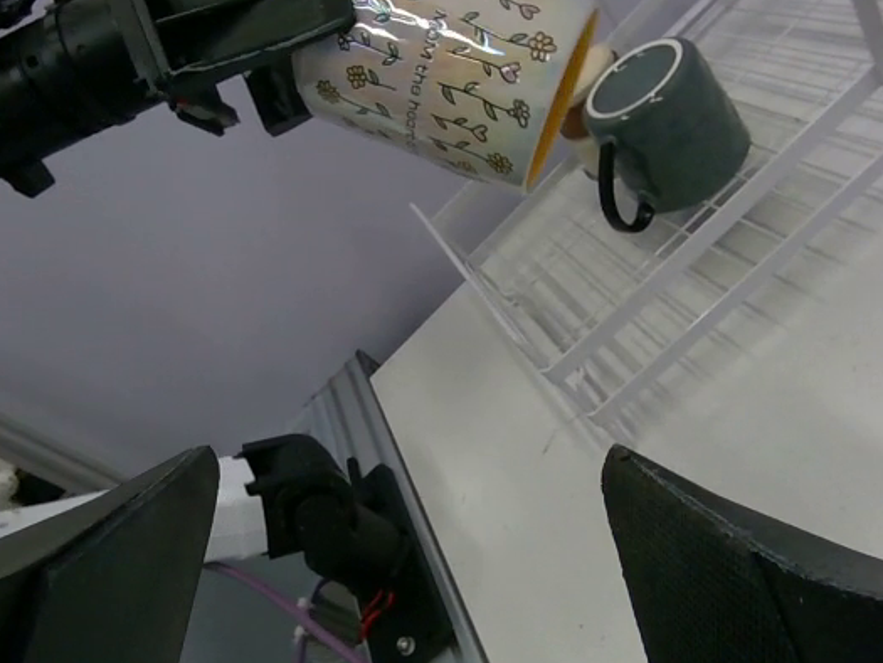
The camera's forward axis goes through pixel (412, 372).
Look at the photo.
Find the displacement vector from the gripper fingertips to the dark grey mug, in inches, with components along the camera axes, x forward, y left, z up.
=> [11.3, -6.7, 7.2]
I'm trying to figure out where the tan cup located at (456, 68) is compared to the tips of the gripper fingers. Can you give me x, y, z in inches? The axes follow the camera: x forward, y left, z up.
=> [4.6, -0.8, 5.6]
